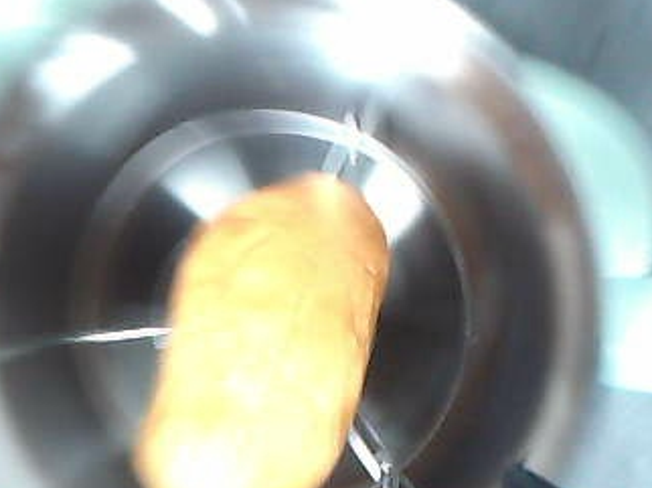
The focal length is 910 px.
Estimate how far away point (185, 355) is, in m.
0.205
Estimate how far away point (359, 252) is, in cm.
20.5
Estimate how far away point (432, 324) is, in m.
0.215
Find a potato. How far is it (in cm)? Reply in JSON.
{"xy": [278, 282], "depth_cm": 19.9}
